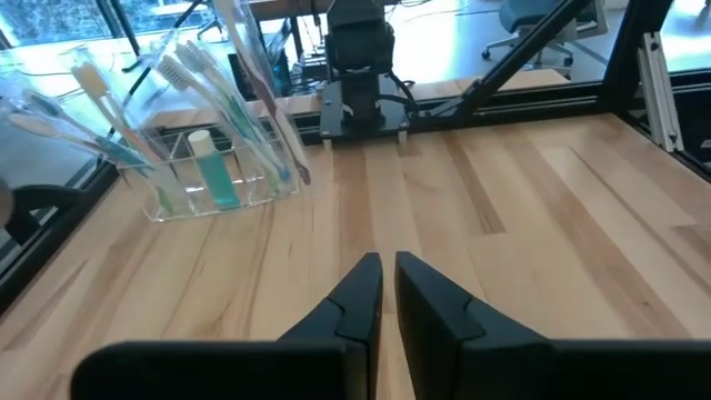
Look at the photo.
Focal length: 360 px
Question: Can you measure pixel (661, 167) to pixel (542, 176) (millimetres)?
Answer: The distance is about 135 mm.

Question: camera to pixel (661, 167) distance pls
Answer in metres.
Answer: 0.411 m.

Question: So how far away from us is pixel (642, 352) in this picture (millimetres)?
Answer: Roughly 35 mm.

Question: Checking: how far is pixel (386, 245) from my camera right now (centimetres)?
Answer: I'd say 35.9 cm.

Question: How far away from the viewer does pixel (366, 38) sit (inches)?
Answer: Looks like 17.4 in.

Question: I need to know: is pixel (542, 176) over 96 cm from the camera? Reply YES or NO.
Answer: NO

